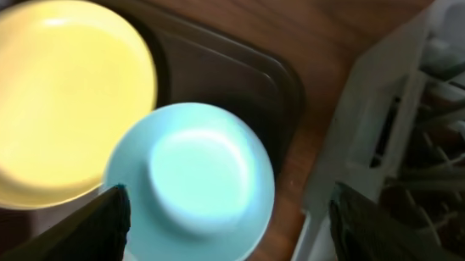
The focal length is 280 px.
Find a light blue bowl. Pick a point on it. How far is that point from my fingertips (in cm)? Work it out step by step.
Where the fingertips would meet: at (223, 208), depth ~ 9.5 cm
Light blue bowl: at (197, 171), depth ~ 22.4 cm
Ahead = object depth - fingertip depth = 22.4 - 9.5 = 12.9 cm
Right of the fingertips ~ -2.2 cm
Down from the fingertips ~ 1.8 cm
Total distance = sqrt(ahead**2 + right**2 + down**2) = sqrt(12.9**2 + (-2.2)**2 + 1.8**2) = 13.2 cm
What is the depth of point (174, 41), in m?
0.262
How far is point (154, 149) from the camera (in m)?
0.211
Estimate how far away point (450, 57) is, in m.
0.201
